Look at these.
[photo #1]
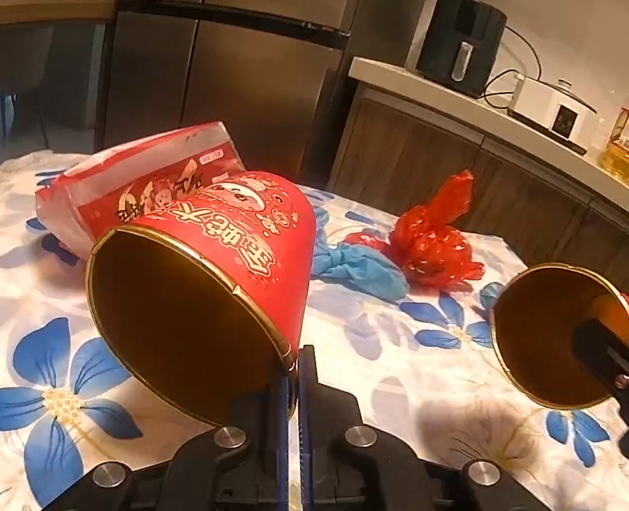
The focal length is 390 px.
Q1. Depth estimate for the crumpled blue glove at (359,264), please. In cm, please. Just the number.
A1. 31.6

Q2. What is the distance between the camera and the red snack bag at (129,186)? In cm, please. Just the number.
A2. 24.1

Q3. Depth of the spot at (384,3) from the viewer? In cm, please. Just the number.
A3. 83.4

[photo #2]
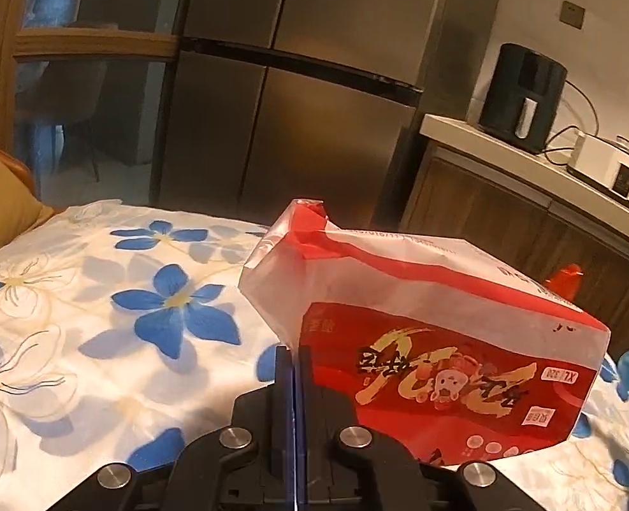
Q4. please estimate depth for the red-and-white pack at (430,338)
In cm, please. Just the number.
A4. 12.8

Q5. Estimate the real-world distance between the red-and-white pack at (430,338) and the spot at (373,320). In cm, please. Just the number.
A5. 2.2

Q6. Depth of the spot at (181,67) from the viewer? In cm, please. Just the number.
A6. 100.3

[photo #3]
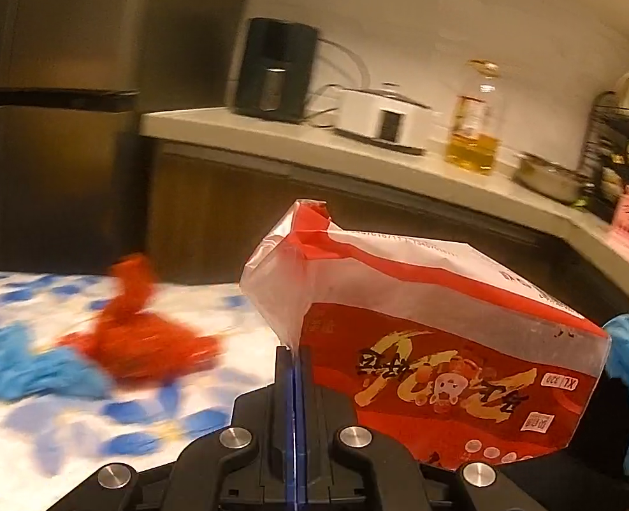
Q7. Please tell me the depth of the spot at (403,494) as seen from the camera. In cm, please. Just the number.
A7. 6.0

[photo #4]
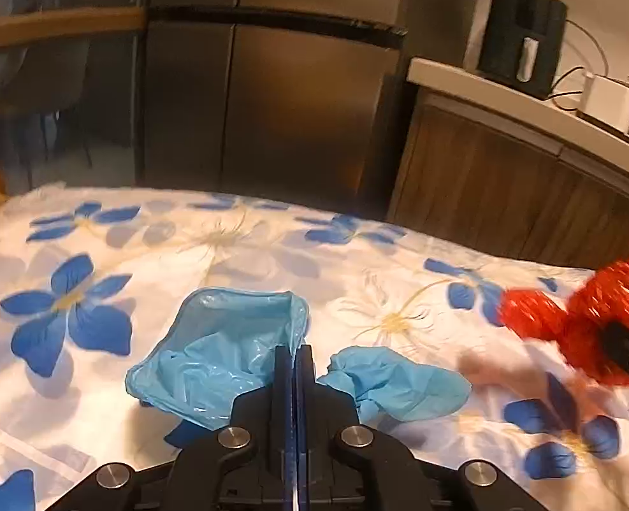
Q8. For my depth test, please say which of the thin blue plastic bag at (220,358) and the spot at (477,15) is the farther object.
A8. spot at (477,15)

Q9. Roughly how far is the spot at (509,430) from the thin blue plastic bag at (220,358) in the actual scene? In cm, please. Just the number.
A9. 16.8

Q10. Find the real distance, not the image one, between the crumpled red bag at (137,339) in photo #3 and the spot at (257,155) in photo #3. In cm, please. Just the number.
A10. 59.1

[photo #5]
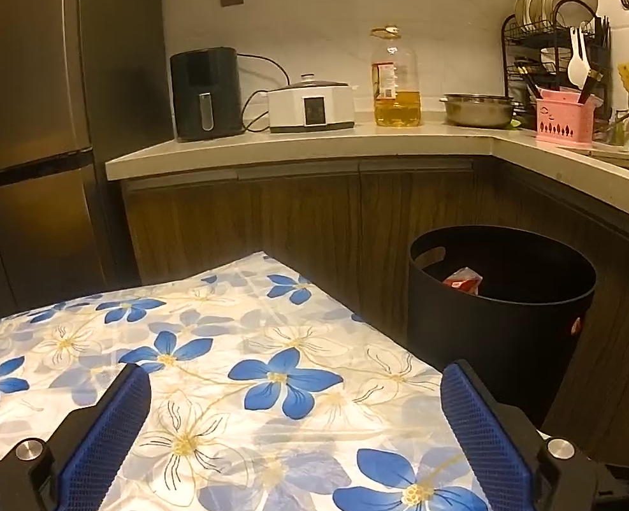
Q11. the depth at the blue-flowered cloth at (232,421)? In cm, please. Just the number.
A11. 29.0

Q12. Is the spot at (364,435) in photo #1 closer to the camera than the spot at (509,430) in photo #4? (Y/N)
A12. Y

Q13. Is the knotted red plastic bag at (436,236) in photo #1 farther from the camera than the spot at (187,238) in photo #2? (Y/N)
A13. N

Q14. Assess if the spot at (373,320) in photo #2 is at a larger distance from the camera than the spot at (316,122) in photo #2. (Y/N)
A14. N

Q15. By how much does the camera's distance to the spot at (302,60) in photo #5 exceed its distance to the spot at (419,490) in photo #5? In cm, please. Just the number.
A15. 108.3

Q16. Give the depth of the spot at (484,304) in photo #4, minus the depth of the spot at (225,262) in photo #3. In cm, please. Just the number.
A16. -59.4

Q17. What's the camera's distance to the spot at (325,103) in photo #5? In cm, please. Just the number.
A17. 107.9

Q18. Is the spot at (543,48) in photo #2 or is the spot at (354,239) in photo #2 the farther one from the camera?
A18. spot at (543,48) in photo #2

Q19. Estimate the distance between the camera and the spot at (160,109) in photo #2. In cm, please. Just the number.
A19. 110.4

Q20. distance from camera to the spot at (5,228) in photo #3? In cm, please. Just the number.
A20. 78.3

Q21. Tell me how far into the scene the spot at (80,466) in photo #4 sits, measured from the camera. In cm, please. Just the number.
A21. 12.7

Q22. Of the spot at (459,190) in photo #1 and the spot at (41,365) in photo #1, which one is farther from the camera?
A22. spot at (459,190) in photo #1

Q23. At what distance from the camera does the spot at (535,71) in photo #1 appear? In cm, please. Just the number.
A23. 107.3

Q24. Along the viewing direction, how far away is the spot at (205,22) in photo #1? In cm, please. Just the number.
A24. 79.5

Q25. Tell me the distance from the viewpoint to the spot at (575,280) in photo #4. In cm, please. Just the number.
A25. 41.8

